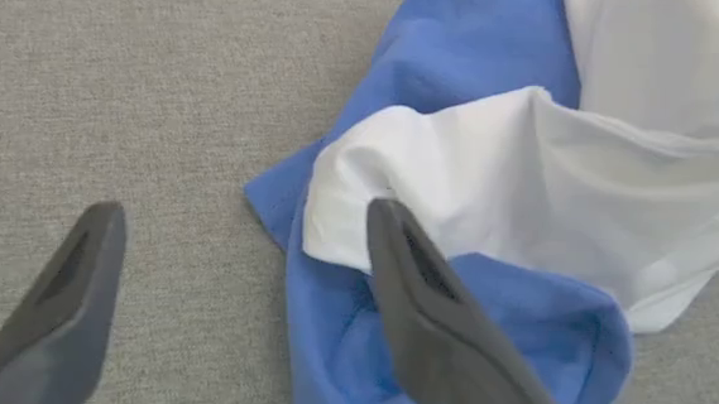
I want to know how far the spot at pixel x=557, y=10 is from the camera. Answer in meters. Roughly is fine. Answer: 0.23 m
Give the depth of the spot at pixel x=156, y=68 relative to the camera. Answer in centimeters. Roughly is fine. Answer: 23 cm
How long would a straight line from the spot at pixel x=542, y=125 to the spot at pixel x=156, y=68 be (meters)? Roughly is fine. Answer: 0.14 m
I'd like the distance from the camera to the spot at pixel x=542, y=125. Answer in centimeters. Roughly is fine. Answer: 17 cm
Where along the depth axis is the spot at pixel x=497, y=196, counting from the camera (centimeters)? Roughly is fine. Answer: 18 cm
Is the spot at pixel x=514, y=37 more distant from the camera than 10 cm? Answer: yes
